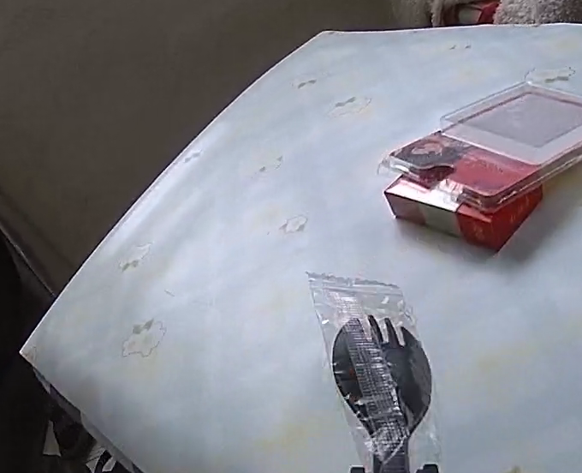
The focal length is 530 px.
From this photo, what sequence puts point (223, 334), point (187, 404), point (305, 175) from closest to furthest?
point (187, 404) → point (223, 334) → point (305, 175)

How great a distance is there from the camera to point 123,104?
1.222 meters

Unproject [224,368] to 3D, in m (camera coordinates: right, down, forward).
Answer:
(-0.044, 0.083, 0.329)

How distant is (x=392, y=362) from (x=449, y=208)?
0.614 ft

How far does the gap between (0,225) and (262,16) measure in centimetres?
85.4

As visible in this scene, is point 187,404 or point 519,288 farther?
point 187,404

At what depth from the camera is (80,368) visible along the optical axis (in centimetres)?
42.4

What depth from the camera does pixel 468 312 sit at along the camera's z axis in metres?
0.270

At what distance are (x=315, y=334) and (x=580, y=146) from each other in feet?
0.685

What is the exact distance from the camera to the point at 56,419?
1169 mm

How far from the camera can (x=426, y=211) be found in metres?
0.323

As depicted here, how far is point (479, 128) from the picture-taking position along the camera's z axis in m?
0.354

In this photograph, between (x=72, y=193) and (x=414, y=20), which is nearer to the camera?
(x=414, y=20)

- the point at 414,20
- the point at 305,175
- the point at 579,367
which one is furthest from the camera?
the point at 414,20

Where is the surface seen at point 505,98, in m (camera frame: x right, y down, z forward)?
(0.163, -0.117, 0.387)

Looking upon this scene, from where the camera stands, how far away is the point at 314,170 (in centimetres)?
45.9

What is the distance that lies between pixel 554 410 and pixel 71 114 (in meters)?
1.272

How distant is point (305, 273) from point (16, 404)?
117.0 centimetres

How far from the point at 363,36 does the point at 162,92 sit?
0.667 meters

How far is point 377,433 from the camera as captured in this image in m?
0.122

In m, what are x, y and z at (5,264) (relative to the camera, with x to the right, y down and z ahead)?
(-0.768, 0.032, 1.269)

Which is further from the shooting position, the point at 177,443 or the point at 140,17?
the point at 140,17

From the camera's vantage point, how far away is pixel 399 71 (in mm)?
547
